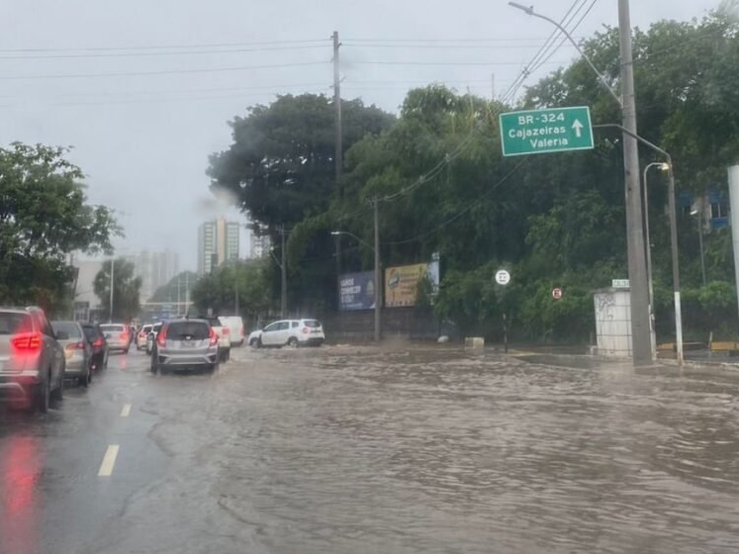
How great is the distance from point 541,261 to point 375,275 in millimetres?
14306

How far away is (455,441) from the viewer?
12.6m

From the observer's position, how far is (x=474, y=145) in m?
51.2

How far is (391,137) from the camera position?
58.3m

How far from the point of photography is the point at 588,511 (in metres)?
8.28

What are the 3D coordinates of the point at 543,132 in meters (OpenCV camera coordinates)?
(4.86, -4.04, 26.66)

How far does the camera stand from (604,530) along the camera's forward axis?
7612mm

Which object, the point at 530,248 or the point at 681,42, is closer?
the point at 681,42

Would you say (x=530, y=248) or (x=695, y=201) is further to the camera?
(x=530, y=248)

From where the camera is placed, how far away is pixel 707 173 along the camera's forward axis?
40.0 m

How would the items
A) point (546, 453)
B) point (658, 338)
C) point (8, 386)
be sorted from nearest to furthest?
point (546, 453)
point (8, 386)
point (658, 338)

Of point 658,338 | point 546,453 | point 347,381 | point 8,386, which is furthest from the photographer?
point 658,338

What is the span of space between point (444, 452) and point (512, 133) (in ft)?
54.2

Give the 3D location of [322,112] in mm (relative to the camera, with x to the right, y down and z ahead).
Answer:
(-3486, -12096, 70197)

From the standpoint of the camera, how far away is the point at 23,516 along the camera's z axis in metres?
8.13

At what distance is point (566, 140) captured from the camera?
87.3 feet

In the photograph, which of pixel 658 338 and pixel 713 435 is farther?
pixel 658 338

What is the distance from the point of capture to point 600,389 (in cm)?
2049

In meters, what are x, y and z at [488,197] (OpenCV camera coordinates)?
(6.50, -4.36, 52.33)

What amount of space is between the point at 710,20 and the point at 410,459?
119 feet

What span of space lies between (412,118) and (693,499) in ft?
165

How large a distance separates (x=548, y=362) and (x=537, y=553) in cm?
2530

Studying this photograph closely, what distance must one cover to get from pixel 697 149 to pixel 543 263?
32.9 feet
